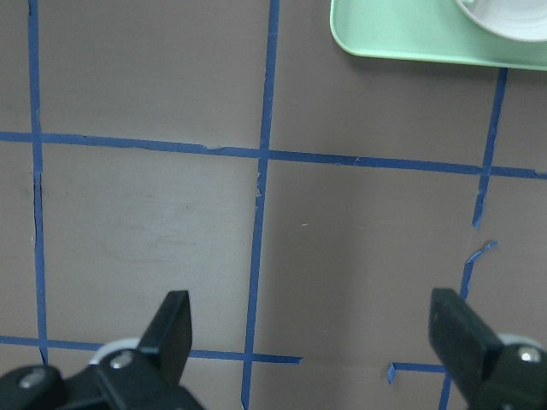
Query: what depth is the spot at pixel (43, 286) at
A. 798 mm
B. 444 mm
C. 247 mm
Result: B.
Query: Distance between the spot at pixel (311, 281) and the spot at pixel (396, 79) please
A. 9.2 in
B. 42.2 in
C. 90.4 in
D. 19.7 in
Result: A.
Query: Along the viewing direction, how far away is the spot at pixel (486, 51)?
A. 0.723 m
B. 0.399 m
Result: B.
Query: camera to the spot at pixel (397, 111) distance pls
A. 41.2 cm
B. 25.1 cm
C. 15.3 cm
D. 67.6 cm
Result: A.
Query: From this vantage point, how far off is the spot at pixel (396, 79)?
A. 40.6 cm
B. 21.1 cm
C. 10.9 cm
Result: A.
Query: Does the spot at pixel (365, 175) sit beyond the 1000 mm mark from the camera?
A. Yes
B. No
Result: B.
